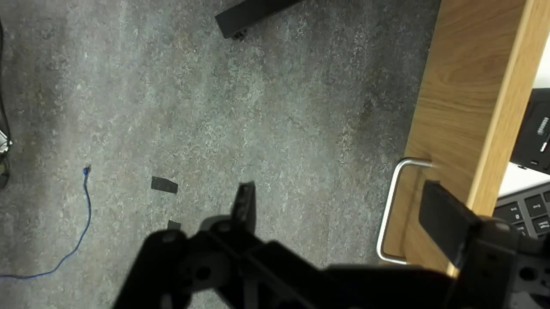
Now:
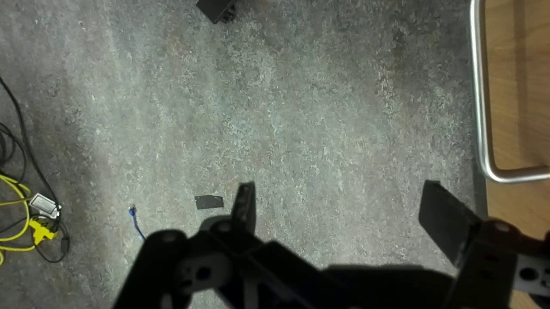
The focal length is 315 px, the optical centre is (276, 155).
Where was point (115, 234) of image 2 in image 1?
[60, 186]
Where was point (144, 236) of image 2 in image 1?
[89, 197]
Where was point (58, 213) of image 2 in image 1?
[7, 149]
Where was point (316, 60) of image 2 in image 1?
[299, 99]
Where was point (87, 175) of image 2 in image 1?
[52, 123]
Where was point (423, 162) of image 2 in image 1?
[354, 209]
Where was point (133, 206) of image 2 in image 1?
[89, 166]
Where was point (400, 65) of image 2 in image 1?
[362, 127]
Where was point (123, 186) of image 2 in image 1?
[85, 145]
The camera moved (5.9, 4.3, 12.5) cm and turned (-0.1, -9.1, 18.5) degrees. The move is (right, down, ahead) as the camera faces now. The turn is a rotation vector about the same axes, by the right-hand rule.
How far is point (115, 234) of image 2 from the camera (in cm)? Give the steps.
Same point in image 1: (60, 186)
Lens distortion: small
Without the rotation = (60, 186) rotated by (0.1, 9.1, -18.5) degrees = (145, 237)
Disparity in x = 145 - 115 = 30 px
Pixels from centre = 145 - 276 = -131 px
Depth = (focal length * move right - pixels from centre * move ahead) / disparity = (315 * 5.9 - (-131) * 12.5) / 30 = (1858.5 - (-1637.5)) / 30 = 3496 / 30 = 116.5 cm
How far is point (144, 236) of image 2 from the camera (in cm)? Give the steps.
Same point in image 1: (89, 197)
Lens distortion: small
Without the rotation = (89, 197) rotated by (0.1, 9.1, -18.5) degrees = (171, 239)
Disparity in x = 171 - 144 = 27 px
Pixels from centre = 171 - 276 = -105 px
Depth = (focal length * move right - pixels from centre * move ahead) / disparity = (315 * 5.9 - (-105) * 12.5) / 27 = (1858.5 - (-1312.5)) / 27 = 3171 / 27 = 117.4 cm
